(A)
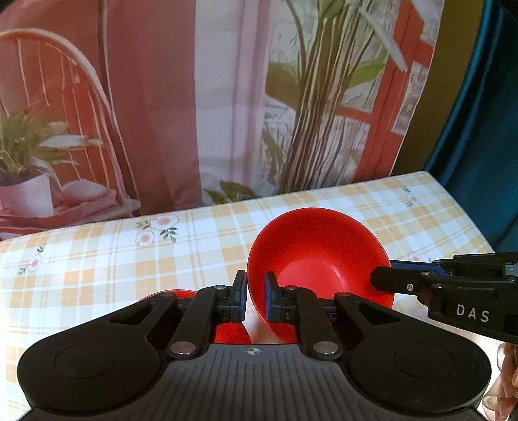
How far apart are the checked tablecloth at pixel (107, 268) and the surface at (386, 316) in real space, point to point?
around 293 mm
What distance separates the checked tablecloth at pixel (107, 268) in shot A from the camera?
around 255 mm
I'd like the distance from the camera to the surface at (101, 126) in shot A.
around 268 mm
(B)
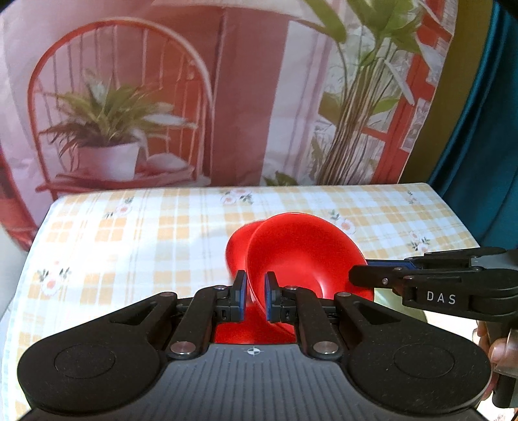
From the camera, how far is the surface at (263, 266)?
around 210 mm
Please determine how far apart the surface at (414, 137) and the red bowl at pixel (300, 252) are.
around 525 mm
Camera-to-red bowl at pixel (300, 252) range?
around 227 mm
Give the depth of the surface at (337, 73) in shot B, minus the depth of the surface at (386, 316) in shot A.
313 mm
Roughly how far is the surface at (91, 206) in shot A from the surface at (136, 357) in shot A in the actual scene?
around 405 mm
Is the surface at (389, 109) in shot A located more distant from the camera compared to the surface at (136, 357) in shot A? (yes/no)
yes
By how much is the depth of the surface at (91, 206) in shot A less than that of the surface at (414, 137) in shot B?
145 mm
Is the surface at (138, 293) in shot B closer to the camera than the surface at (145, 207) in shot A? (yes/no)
yes
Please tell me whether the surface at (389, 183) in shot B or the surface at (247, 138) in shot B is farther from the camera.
the surface at (389, 183) in shot B
